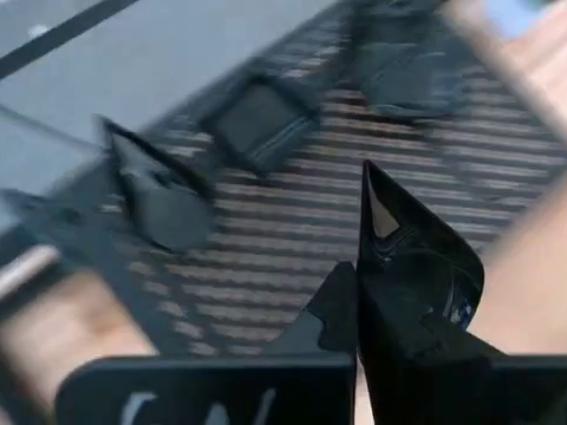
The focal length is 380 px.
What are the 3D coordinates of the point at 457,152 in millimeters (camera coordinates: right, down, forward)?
(123, -42, 259)

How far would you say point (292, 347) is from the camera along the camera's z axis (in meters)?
0.06

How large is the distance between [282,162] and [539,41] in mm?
401

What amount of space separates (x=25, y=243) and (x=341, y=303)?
39.4 centimetres

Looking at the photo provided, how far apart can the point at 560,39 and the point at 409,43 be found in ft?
1.03

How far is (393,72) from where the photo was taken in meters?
0.27

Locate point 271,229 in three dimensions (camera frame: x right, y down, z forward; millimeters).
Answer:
(-7, 11, 246)

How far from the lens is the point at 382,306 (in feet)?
0.24

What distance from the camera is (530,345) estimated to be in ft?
1.17

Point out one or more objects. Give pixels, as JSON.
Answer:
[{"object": "teardrop plate", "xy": [415, 266]}]

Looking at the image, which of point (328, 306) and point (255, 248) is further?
point (255, 248)

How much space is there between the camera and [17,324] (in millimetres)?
362

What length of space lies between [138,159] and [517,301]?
37.1cm

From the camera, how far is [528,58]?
43.0 centimetres

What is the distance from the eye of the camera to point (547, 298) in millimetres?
366

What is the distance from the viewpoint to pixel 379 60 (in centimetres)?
26.9

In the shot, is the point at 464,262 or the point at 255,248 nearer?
the point at 464,262

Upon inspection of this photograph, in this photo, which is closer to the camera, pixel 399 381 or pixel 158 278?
pixel 399 381
